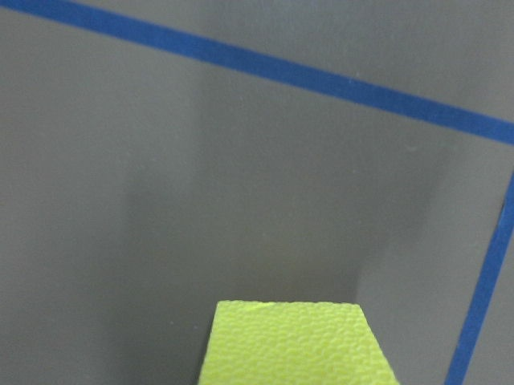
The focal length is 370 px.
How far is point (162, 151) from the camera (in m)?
0.175
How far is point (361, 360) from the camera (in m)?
0.131
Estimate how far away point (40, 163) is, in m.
0.173
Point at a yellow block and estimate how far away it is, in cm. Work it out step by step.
Location: (263, 342)
Endpoints: (209, 342), (377, 342)
Size in pixels = 377 - 209 = 168 px
Real size ≈ 6.4 cm
Distance = focal length · real size / size in pixels = 370 · 6.4 / 168 = 14.1 cm
